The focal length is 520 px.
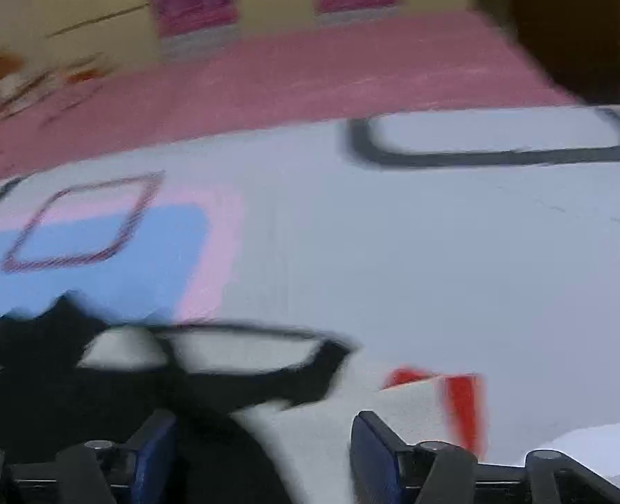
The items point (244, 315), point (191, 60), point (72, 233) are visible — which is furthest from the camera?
point (191, 60)

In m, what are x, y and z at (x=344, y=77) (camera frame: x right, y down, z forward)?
(0.092, -0.440, 1.252)

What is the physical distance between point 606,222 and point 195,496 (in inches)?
10.24

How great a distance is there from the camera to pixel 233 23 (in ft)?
7.43

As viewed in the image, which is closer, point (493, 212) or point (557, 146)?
point (493, 212)

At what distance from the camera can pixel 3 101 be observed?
161.2 centimetres

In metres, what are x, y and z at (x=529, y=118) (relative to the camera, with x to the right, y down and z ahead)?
(0.181, -0.112, 0.388)

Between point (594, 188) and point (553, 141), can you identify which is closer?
point (594, 188)

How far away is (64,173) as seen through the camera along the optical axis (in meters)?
0.43

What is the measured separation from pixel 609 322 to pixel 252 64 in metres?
1.44

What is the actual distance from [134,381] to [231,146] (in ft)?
0.80

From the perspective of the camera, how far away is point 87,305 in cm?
27.0

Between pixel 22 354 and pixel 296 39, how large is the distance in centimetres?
164.4

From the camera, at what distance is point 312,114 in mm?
1078

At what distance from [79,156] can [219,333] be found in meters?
1.19

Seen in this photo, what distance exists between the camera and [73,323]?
0.814 ft

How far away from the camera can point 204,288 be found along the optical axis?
26.8 cm

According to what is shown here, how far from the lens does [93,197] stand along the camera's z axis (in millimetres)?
379

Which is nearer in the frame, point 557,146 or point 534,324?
point 534,324

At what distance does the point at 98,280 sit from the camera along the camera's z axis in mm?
289

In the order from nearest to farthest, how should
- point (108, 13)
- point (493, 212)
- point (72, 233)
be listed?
point (493, 212) → point (72, 233) → point (108, 13)

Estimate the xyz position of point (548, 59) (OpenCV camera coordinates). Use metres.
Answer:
(1.462, -1.191, 2.766)

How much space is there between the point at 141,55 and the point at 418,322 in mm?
2495
